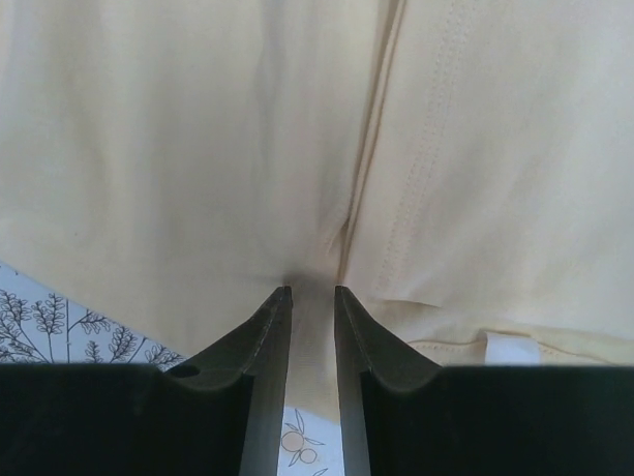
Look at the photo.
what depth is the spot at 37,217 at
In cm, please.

15.4 cm

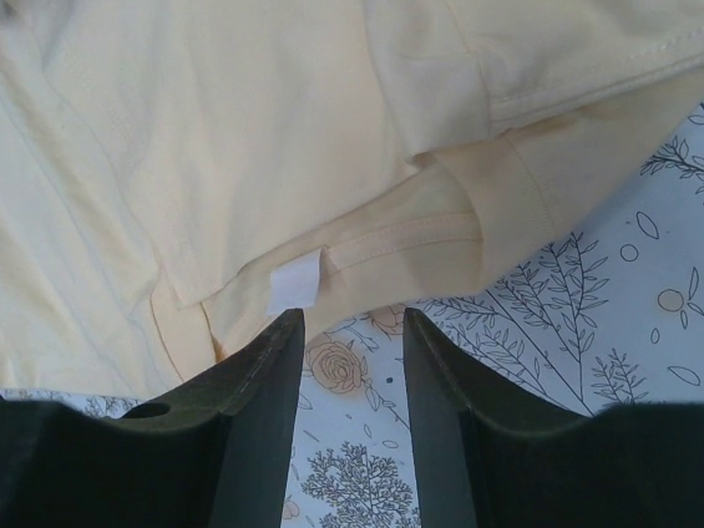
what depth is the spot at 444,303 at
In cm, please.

20.4 cm

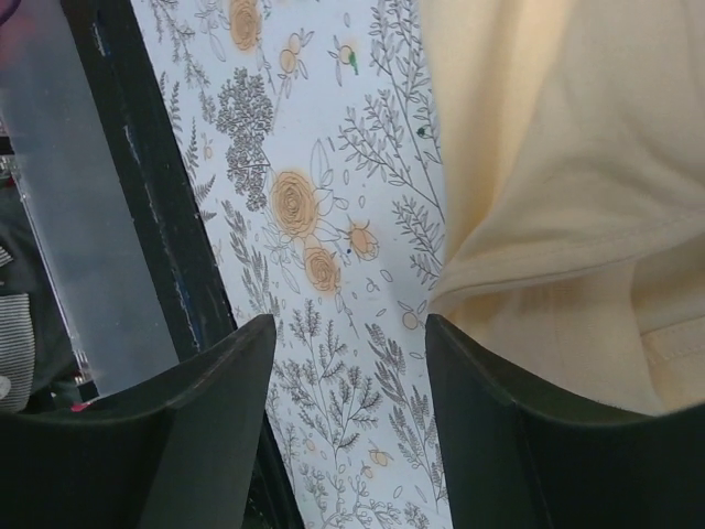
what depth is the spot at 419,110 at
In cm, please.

18.5 cm

